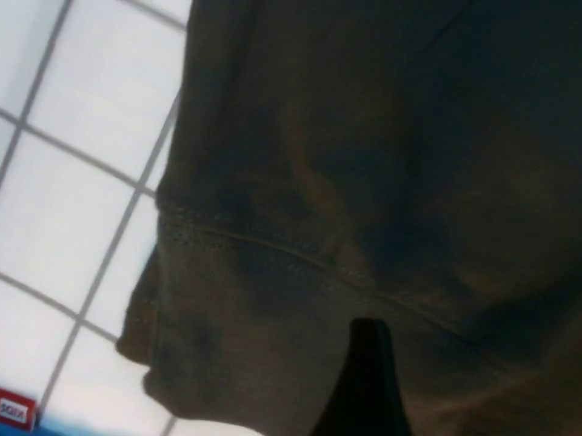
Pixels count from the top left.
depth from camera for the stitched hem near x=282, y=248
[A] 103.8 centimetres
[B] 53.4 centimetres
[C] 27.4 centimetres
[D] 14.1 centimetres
D
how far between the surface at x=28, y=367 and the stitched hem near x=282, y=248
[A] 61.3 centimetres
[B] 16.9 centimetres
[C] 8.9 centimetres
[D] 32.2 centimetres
C
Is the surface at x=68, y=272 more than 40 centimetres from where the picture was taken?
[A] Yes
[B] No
B
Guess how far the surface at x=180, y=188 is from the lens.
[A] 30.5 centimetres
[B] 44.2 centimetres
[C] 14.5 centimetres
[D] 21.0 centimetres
C
